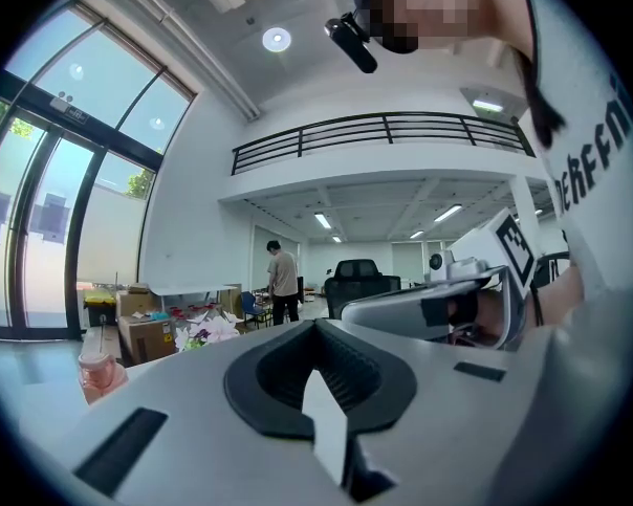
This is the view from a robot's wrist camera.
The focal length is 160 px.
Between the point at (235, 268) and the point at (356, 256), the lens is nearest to the point at (235, 268).
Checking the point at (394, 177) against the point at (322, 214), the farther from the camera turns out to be the point at (322, 214).
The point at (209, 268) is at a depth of 2.42 m.
